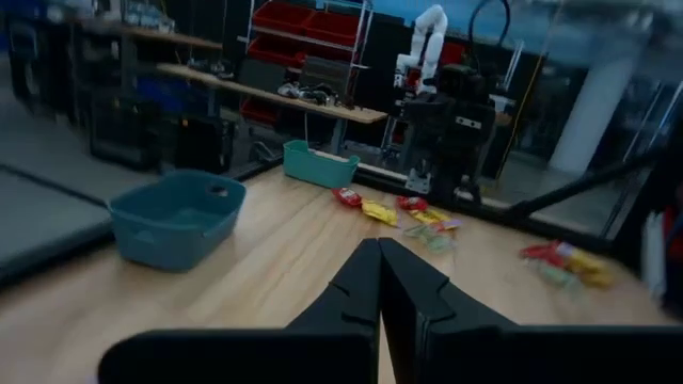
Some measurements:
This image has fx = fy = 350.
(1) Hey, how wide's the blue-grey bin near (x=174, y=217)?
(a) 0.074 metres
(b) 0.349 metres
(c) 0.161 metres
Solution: (c) 0.161 metres
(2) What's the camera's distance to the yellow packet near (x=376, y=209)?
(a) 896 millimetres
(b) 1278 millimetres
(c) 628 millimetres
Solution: (c) 628 millimetres
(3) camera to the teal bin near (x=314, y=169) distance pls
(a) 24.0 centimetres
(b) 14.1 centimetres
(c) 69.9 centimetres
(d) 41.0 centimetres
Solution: (c) 69.9 centimetres
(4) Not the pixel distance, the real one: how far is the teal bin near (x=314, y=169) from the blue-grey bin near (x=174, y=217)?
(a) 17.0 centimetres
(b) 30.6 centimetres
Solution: (b) 30.6 centimetres
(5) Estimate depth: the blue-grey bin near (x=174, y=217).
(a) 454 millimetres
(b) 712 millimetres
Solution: (a) 454 millimetres
